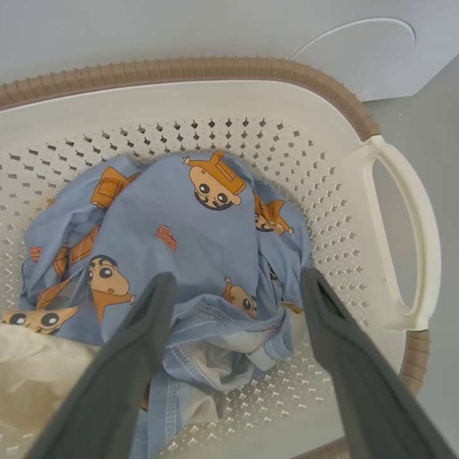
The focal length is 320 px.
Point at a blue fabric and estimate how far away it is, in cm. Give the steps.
Position in the image: (198, 222)
Edges: (73, 181), (253, 374)
Size in the image = sqrt((253 - 73)**2 + (374 - 181)**2) = 264 px
Actual size ~ 19.3 cm
Distance = focal length * actual size / size in the image = 320 * 19.3 / 264 = 23.4 cm
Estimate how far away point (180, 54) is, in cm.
19.0
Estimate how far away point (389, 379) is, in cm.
6.4
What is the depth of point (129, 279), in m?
0.202
